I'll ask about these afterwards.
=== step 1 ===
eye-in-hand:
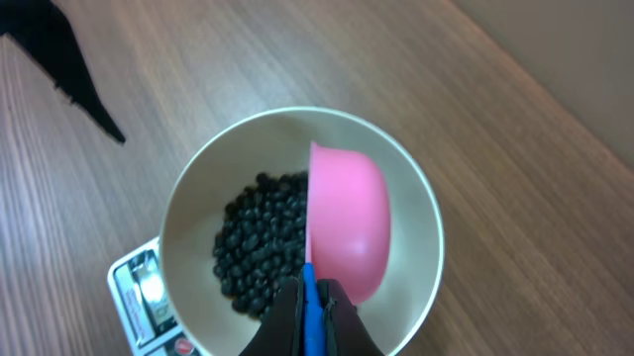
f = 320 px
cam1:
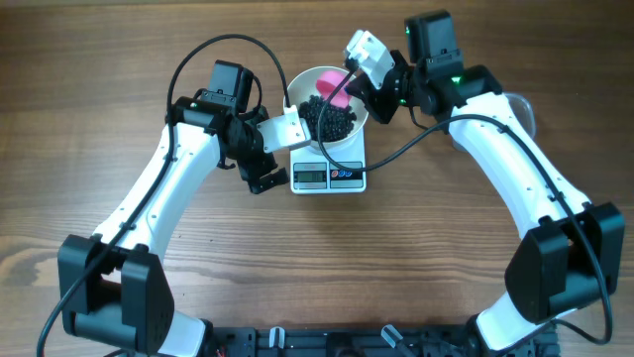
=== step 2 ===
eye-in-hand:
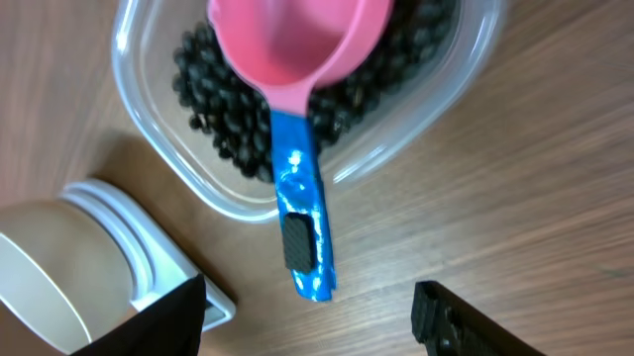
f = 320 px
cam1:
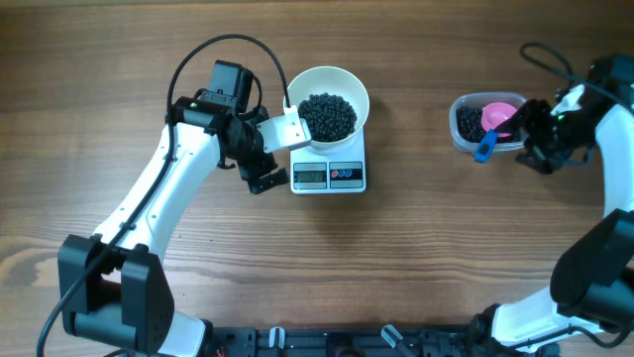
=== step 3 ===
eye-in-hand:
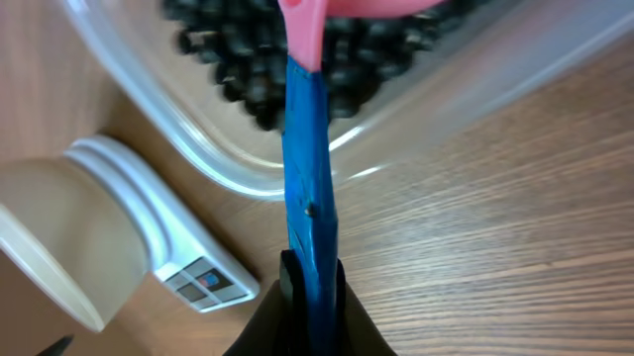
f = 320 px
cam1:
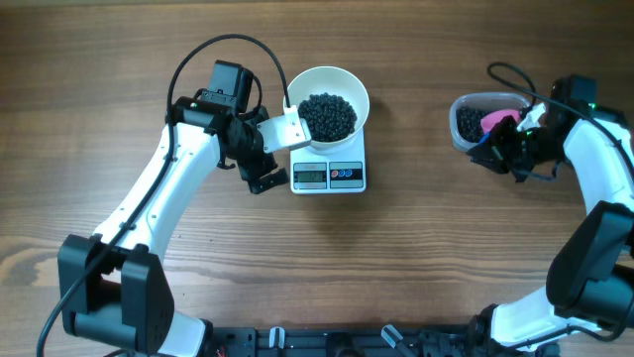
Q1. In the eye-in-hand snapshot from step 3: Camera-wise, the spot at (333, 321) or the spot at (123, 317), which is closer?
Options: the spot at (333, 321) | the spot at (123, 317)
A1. the spot at (333, 321)

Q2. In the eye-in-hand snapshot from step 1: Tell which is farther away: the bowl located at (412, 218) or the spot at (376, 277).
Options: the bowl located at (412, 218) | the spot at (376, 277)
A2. the bowl located at (412, 218)

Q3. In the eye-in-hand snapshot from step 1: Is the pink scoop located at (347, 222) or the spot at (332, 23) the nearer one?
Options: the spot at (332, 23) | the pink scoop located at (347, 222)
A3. the pink scoop located at (347, 222)

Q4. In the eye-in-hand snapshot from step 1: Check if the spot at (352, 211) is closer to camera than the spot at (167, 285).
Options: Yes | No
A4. Yes

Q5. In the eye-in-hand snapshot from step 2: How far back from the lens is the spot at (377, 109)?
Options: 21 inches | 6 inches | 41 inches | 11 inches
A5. 6 inches

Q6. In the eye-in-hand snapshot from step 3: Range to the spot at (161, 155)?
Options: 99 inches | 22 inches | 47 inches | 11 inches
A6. 11 inches

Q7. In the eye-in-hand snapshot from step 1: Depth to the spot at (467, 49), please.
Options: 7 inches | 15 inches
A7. 15 inches

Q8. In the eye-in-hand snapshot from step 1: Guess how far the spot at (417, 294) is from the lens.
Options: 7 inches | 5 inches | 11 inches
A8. 7 inches

